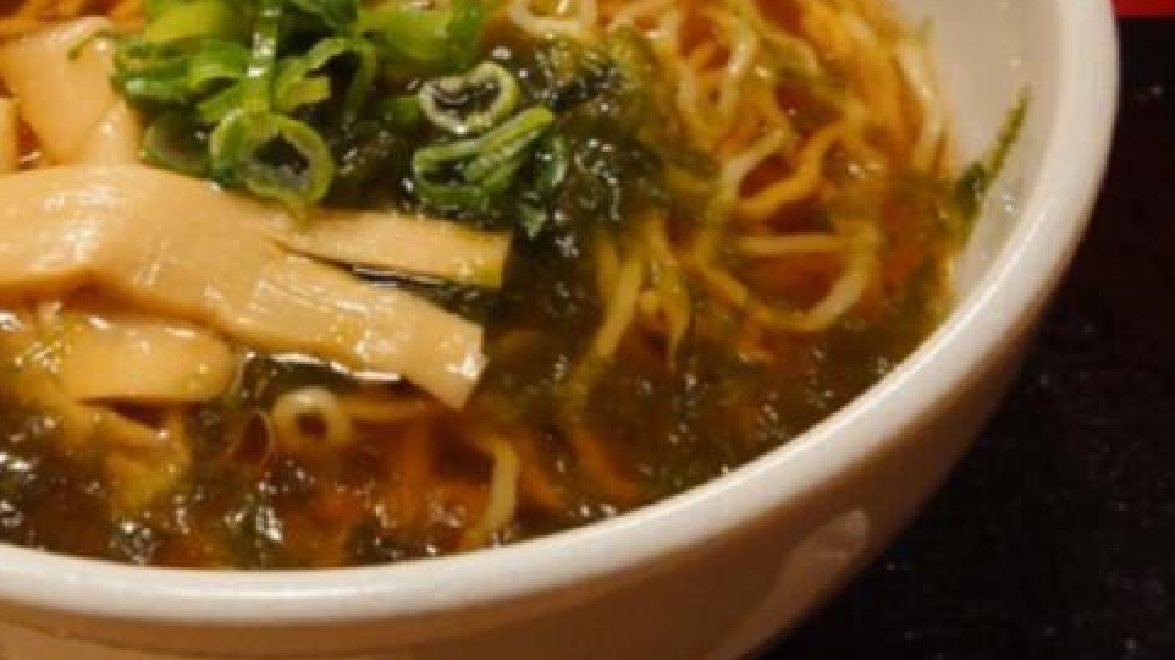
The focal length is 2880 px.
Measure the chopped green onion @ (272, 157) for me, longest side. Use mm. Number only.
15
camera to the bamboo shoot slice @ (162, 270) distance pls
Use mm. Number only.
329
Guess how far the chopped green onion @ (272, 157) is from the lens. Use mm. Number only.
340
